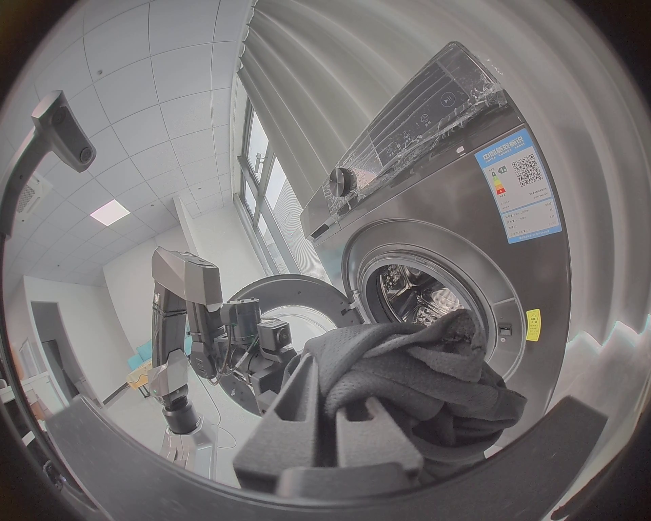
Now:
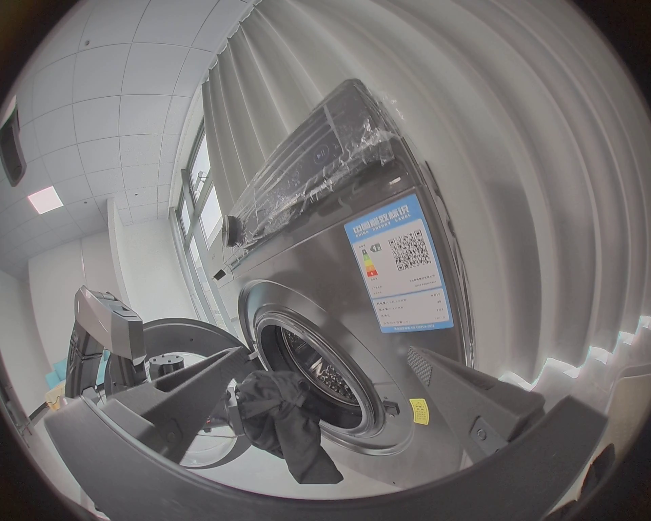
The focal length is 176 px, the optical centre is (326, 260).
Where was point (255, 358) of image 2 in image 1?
[355, 308]
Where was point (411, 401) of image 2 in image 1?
[527, 314]
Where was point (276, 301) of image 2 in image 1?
[393, 239]
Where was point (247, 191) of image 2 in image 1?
[358, 142]
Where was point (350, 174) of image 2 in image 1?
[476, 114]
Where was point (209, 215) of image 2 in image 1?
[273, 191]
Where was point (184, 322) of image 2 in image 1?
[286, 277]
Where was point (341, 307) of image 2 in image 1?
[470, 228]
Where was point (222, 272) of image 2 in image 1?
[325, 226]
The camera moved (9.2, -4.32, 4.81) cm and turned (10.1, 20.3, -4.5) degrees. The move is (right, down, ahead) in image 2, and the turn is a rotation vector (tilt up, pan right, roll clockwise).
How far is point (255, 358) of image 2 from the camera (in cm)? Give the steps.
Match in image 1: (355, 308)
Lens distortion: too large to triangulate
Depth: about 43.9 cm
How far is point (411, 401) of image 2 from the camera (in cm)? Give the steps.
Match in image 1: (527, 314)
Lens distortion: too large to triangulate
Depth: about 15.7 cm
